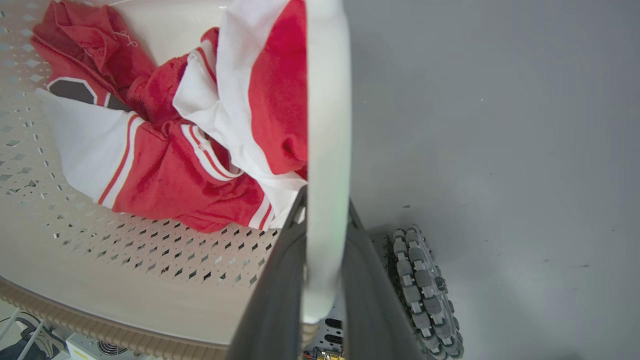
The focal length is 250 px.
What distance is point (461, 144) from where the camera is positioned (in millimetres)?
216

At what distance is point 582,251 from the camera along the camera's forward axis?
22.1 cm

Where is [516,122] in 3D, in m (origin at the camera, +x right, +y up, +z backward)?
(0.166, 0.046, -0.201)

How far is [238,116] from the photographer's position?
15.8 cm

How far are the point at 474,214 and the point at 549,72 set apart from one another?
134mm

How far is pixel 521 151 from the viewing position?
0.206 meters

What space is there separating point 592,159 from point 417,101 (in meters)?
0.154

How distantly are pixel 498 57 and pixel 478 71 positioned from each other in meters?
0.020

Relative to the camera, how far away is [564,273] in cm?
23.4

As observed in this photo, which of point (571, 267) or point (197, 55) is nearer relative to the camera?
point (197, 55)

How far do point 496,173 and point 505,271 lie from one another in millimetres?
111

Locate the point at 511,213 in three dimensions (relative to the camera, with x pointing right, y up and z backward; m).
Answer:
(0.182, -0.034, -0.227)

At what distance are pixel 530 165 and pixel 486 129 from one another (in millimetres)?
51

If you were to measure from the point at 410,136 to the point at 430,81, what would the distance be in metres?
0.049

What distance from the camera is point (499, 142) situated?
0.208 m

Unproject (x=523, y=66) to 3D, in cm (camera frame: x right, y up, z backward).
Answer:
(16.9, 9.1, -19.6)

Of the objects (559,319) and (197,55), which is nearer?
(197,55)

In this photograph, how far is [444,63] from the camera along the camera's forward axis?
20.6 cm

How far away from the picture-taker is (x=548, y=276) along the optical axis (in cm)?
23.9

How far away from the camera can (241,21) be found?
0.140 meters

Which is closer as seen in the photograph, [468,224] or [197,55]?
[197,55]
